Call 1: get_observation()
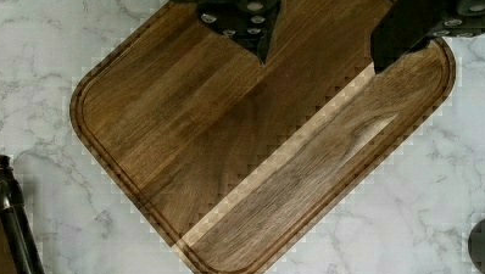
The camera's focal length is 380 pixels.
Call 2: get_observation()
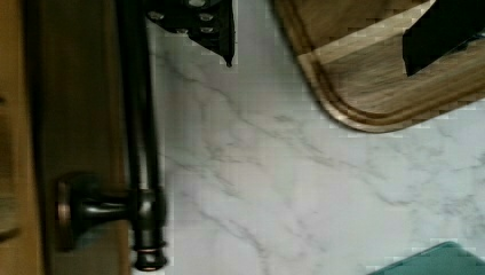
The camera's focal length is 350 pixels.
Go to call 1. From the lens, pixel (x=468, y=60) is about 44 centimetres away.
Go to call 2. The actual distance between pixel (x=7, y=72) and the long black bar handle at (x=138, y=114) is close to 8 centimetres.
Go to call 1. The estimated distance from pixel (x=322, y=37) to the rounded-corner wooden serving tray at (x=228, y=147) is 17 centimetres.
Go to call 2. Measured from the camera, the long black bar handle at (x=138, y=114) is 24 centimetres away.
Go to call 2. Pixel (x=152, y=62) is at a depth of 33 centimetres.
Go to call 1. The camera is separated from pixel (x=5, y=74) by 49 centimetres.
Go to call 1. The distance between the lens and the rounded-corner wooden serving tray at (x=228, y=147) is 43 centimetres.
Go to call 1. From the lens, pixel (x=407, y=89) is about 43 centimetres away.
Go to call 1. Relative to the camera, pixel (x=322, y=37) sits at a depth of 44 centimetres.
